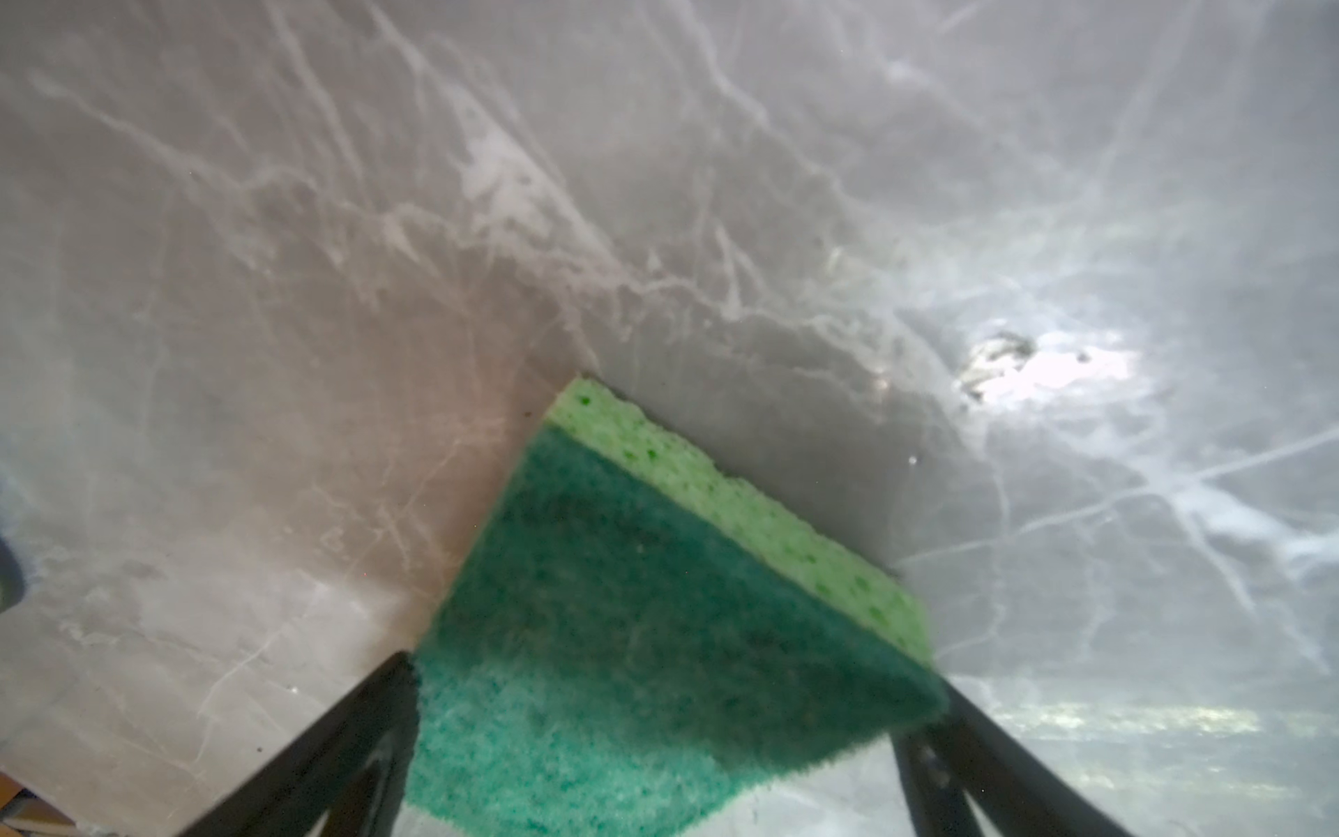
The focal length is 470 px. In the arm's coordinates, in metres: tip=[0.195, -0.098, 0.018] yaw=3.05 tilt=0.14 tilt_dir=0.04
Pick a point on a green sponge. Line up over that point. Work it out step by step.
Green sponge: pixel (662, 649)
Spot straight below the gripper: (655, 676)
Offset right in the image ≈ 0.003 m
Offset up in the image ≈ 0.026 m
Image right, in the arm's axes = (cos(yaw), sin(yaw)) = (cos(3.05), sin(3.05)) = (-0.996, 0.091)
Image up, in the arm's axes = (-sin(yaw), cos(yaw)) = (-0.091, -0.996)
Move = offset right * image right + offset up * image up = 0.003 * (-0.996, 0.091) + 0.026 * (-0.091, -0.996) = (-0.005, -0.026) m
Goal = tip + move = (0.195, -0.098) + (-0.005, -0.026) = (0.190, -0.124) m
Length of the move = sqrt((-0.005)^2 + (-0.026)^2) = 0.026 m
Lined up before moving (within 0.02 m)? 0.026 >= 0.02, so no
